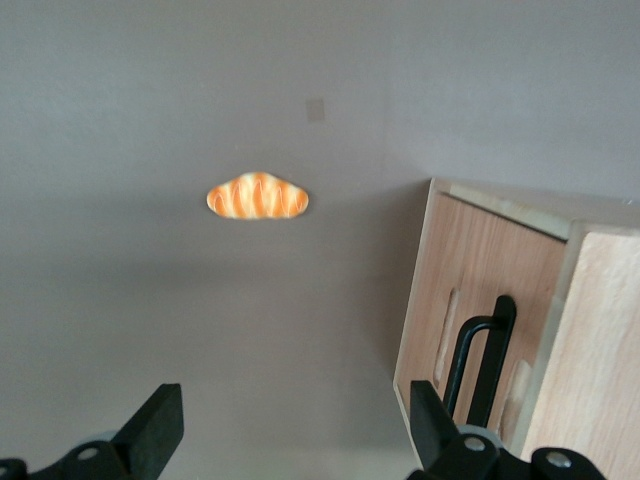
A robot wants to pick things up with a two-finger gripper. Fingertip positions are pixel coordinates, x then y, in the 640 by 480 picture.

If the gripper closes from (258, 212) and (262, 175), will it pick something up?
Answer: No

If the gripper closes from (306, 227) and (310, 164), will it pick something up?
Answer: No

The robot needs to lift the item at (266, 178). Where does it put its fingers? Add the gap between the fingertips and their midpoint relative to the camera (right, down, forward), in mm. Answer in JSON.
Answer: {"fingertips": [[258, 165], [259, 222]], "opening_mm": 80, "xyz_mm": [-89, -72, 541]}

